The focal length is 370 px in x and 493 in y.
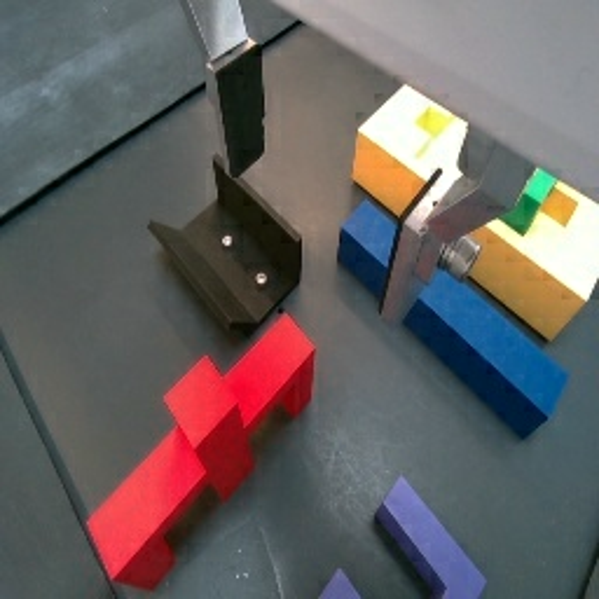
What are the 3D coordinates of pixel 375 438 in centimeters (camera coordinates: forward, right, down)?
(29.2, 6.6, 8.4)

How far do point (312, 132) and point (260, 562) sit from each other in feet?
1.175

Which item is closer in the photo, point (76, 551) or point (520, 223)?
point (76, 551)

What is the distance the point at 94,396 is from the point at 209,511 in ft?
0.410

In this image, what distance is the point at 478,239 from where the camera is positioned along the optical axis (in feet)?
1.082

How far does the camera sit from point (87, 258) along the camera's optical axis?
36.8 cm

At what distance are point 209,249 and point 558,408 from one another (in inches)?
12.99

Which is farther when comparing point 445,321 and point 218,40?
point 445,321

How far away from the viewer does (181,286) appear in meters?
0.354

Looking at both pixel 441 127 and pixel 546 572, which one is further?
pixel 441 127

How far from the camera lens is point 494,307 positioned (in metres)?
0.343

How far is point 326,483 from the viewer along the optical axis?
277 millimetres

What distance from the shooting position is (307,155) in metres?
0.435

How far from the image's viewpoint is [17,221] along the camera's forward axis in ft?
1.274

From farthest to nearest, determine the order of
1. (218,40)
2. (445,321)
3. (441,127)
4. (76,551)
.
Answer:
(441,127) → (445,321) → (76,551) → (218,40)

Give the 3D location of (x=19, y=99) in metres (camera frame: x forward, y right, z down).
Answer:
(0.469, -0.354, -0.194)

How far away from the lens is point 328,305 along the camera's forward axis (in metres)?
0.345

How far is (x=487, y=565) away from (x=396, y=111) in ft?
1.043

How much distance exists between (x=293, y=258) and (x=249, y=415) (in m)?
0.134

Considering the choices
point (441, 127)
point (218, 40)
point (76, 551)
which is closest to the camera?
point (218, 40)

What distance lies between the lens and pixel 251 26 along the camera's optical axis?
519 mm

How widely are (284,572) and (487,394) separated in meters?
0.191

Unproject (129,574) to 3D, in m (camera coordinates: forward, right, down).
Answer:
(0.206, -0.093, 0.118)
